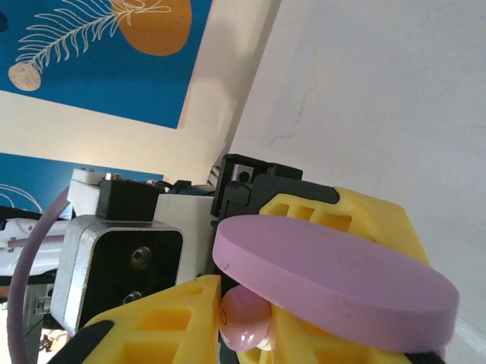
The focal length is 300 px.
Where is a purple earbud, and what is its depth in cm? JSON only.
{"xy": [245, 327], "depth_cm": 8.6}
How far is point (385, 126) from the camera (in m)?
0.399
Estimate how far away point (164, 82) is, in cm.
66.2
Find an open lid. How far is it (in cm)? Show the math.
Position in the image: (342, 274)
Edge pixels: (215, 238), (454, 325)
Apparent span = √((454 - 215)² + (325 - 238)²) = 254 px
Actual span ≈ 5.5 cm
Depth = focal length × actual span / apparent span = 300 × 5.5 / 254 = 6.5 cm
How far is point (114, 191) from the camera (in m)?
0.116
